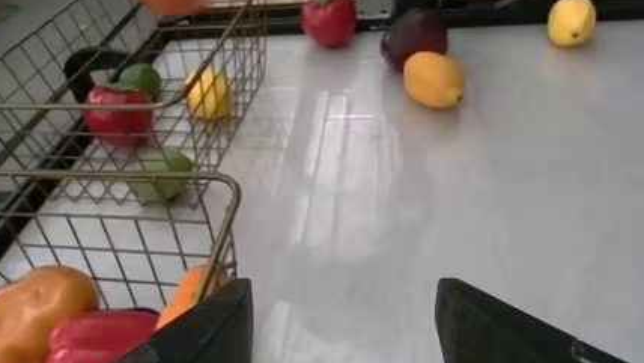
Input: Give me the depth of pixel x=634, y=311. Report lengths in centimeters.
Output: 32.7
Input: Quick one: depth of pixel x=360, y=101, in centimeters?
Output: 55.5
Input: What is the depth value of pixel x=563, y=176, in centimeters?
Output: 43.3
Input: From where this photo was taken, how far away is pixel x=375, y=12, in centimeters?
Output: 68.2
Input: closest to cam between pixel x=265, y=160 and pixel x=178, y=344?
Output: pixel x=178, y=344
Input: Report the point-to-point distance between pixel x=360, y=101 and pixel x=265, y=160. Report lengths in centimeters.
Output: 13.5
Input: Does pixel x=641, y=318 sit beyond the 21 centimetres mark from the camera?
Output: Yes.
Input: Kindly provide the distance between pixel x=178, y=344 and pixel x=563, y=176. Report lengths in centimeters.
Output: 43.0
